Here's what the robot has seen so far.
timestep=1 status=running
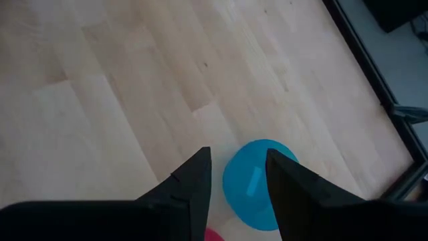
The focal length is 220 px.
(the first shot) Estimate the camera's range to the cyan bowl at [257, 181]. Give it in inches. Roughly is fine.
13 inches
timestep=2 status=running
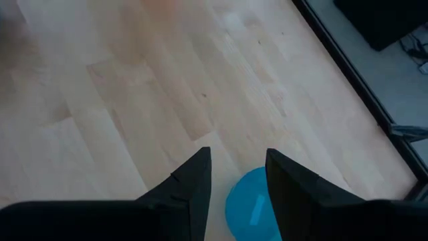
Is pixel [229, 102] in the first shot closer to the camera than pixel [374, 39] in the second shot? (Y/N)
Y
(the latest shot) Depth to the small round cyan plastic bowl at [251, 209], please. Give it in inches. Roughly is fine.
13 inches
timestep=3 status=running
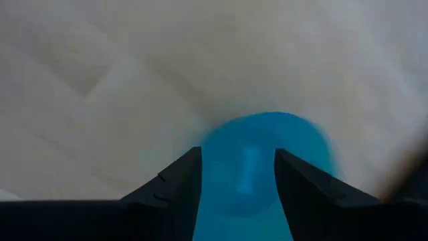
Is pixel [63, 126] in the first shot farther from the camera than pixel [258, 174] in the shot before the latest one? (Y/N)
N
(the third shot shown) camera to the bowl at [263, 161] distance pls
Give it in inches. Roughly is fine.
8 inches
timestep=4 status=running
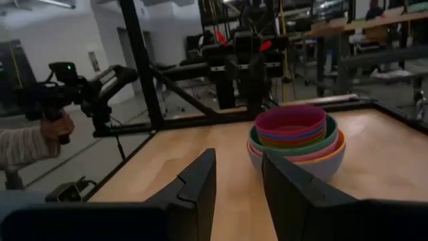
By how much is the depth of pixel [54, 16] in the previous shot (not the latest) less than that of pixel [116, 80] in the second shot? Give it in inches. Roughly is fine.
7 inches
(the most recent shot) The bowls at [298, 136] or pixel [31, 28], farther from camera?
pixel [31, 28]
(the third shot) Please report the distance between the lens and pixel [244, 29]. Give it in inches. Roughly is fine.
7 inches
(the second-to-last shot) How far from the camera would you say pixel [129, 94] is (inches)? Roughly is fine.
6 inches
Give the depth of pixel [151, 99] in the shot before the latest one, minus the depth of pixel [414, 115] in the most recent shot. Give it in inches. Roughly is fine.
-14 inches
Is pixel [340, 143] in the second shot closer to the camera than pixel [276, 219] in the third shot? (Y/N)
N
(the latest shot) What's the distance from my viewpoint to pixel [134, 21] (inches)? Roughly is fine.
27 inches
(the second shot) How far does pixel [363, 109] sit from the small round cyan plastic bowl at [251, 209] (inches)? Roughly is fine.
14 inches
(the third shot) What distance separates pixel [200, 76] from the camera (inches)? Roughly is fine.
7 inches
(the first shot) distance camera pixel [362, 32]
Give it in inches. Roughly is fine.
66 inches
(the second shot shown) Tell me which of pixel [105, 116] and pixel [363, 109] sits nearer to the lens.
pixel [105, 116]
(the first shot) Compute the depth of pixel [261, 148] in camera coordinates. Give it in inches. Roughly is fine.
13 inches
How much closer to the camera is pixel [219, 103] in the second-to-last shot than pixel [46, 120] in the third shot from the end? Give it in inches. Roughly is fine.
4 inches
